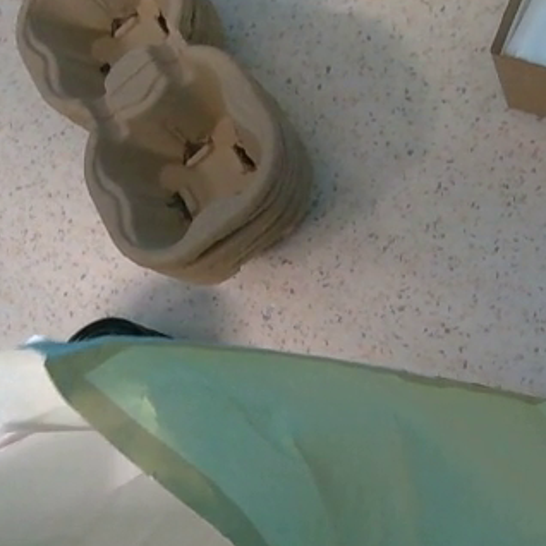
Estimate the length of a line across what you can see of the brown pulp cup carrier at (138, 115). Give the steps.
Actual size ≈ 9.3 cm
Endpoints: (87, 149), (229, 56)
Size in the image = √((229 − 87)² + (149 − 56)²) = 170 px
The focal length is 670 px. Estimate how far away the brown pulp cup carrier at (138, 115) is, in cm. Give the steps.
Distance = focal length × actual size ÷ size in the image = 670 × 9.3 ÷ 170 = 36.7 cm
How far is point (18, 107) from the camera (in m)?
0.513
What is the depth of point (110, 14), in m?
0.411
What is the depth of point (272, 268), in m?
0.409
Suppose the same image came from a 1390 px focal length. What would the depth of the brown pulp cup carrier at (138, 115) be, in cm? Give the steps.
Distance = focal length × actual size ÷ size in the image = 1390 × 9.3 ÷ 170 = 76.0 cm
